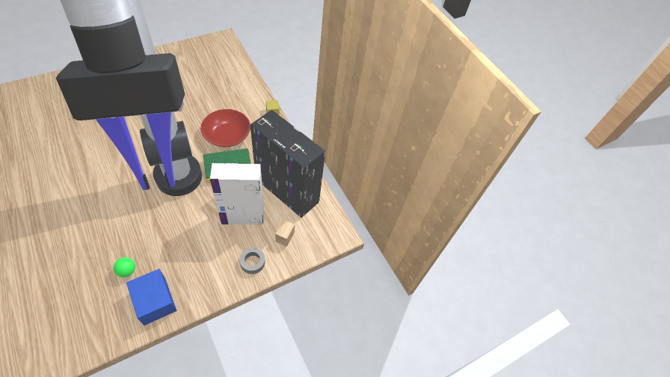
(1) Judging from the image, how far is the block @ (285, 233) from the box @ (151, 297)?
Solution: About 0.28 meters.
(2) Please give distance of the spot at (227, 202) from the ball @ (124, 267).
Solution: About 0.23 meters.
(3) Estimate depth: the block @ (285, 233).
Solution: About 0.93 meters.
